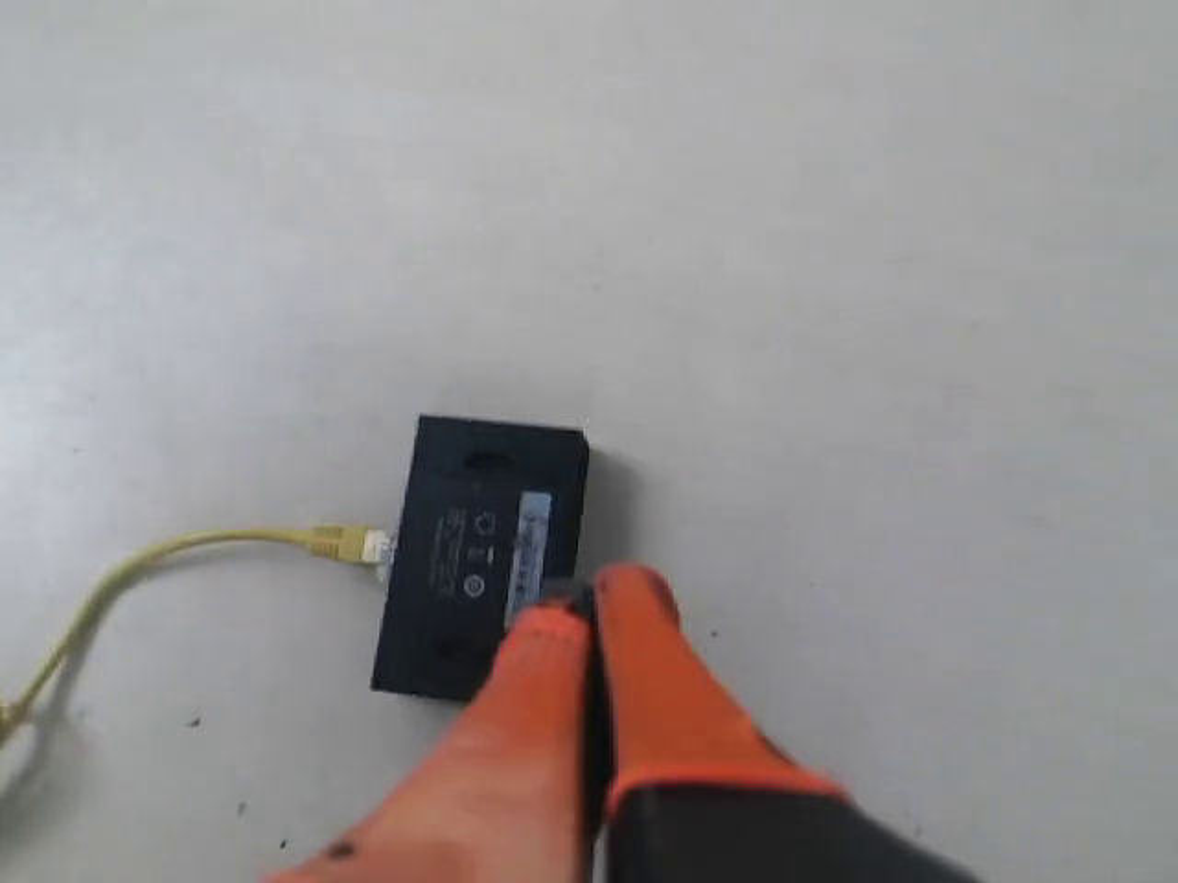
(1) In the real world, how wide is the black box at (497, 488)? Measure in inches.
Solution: Probably around 2.1 in.
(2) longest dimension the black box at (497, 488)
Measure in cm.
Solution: It's 8.2 cm long.
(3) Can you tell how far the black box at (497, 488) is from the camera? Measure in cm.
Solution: Approximately 27.5 cm.
